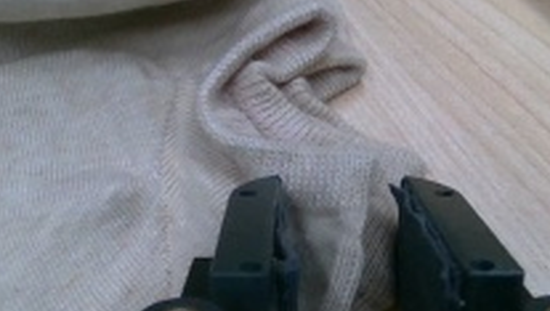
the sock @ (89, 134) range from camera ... 116 mm
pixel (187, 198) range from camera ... 102 mm
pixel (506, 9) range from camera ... 148 mm
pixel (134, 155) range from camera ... 110 mm
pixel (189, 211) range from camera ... 101 mm
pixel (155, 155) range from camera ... 109 mm
